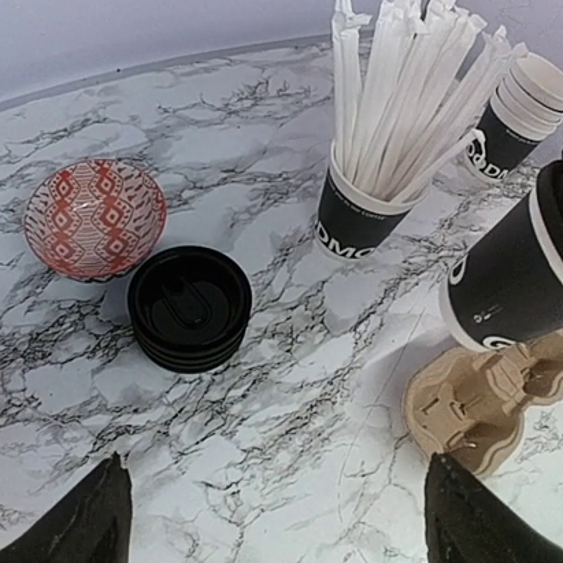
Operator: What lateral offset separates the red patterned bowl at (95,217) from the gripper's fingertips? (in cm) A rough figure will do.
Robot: 16cm to the left.
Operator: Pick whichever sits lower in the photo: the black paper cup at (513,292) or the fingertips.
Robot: The fingertips.
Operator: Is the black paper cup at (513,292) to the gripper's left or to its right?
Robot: Right.
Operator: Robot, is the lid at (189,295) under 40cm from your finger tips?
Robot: Yep.
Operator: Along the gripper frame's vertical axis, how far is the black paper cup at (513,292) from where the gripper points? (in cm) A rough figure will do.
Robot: 3cm down.
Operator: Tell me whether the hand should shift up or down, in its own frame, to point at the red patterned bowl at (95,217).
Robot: Down.
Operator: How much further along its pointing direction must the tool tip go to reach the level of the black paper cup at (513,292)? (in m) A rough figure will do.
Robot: 0.13m.
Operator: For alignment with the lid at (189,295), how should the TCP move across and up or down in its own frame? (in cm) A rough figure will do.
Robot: 6cm to the left, then 9cm down.
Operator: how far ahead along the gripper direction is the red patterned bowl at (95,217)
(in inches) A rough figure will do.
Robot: 12in.
